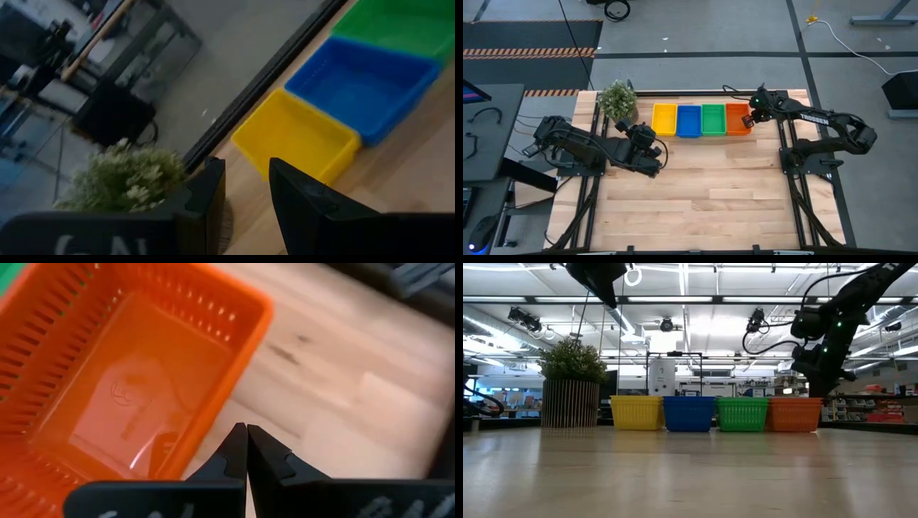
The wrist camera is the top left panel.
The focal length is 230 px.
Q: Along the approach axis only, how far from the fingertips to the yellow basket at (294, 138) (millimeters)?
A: Roughly 261 millimeters ahead of the tips.
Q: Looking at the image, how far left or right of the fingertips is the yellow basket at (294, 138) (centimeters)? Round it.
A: Around 10 centimeters to the right.
